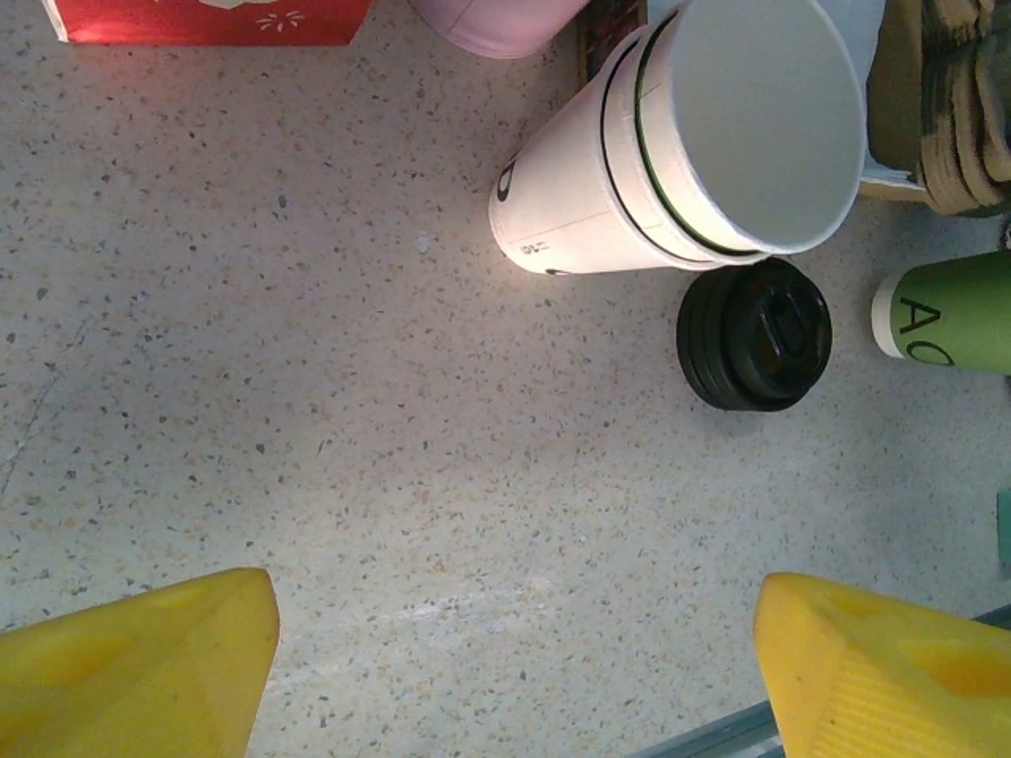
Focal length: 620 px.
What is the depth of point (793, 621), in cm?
8.2
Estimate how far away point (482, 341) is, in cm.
30.4
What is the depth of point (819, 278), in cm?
41.8
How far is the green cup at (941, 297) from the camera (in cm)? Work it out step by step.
Actual size ≈ 6.6 cm
Opposite edges: (941, 262), (941, 363)
Size in the image = 363 − 262 = 101 px
Depth = focal length × actual size ÷ size in the image = 620 × 6.6 ÷ 101 = 40.5 cm
